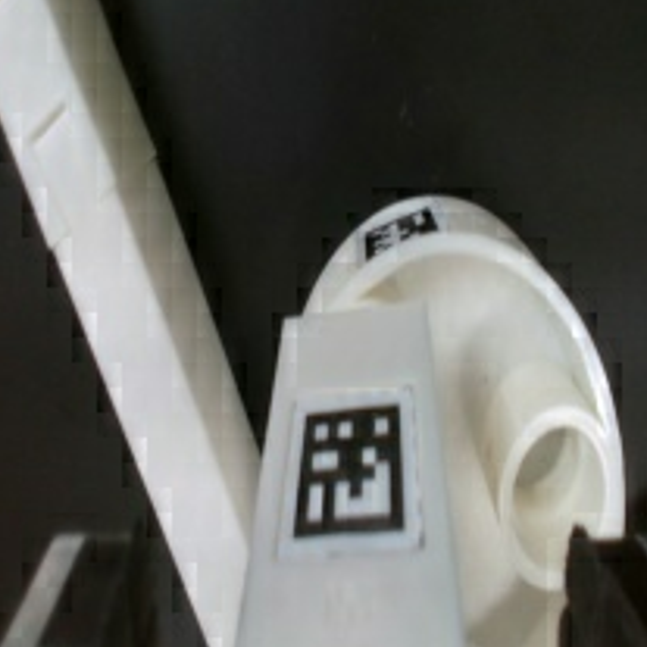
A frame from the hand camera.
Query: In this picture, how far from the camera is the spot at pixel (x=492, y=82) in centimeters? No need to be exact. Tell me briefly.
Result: Looks like 15 cm.
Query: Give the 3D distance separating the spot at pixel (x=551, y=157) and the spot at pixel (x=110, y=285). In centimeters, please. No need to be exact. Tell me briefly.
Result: I get 13 cm.
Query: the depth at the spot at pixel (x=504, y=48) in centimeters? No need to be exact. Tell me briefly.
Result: Roughly 15 cm.
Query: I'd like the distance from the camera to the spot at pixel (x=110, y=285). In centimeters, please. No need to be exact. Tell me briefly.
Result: It's 13 cm away.
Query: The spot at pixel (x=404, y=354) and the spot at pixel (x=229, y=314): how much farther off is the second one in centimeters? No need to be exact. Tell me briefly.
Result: Estimated 5 cm.
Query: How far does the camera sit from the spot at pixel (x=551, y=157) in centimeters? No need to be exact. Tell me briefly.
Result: That's 15 cm.
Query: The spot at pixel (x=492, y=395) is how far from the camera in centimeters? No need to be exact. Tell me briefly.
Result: Maybe 16 cm.
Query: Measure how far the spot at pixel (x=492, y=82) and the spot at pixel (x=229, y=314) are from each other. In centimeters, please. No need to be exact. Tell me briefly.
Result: My estimate is 9 cm.
